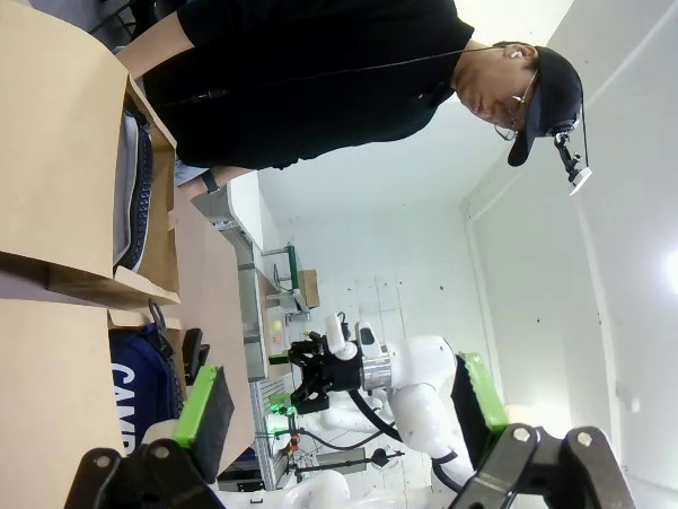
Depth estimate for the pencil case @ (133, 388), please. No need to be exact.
The distance between the lens and the pencil case @ (133, 388) is 0.4 m.
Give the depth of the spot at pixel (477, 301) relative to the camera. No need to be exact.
The range from the camera to the spot at pixel (477, 301) is 3.7 m.
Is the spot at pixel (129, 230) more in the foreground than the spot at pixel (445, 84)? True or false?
True
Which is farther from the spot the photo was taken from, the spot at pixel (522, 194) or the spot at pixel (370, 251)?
Seen from the camera, of the spot at pixel (522, 194) and the spot at pixel (370, 251) the further one is the spot at pixel (370, 251).
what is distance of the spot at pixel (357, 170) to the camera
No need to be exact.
The distance between the lens and the spot at pixel (357, 170) is 3.4 m.
